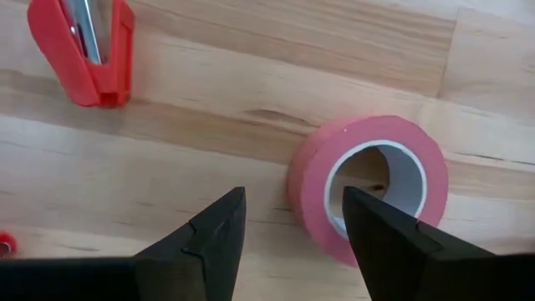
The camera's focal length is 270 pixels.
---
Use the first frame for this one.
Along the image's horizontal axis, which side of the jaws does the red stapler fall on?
Left.
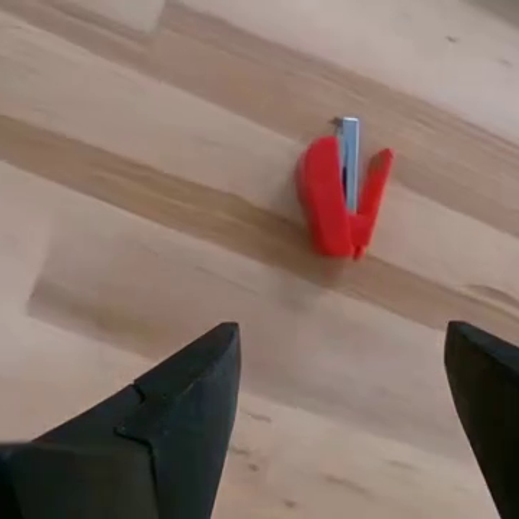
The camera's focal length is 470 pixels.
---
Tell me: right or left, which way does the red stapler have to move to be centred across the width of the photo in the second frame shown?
Left.
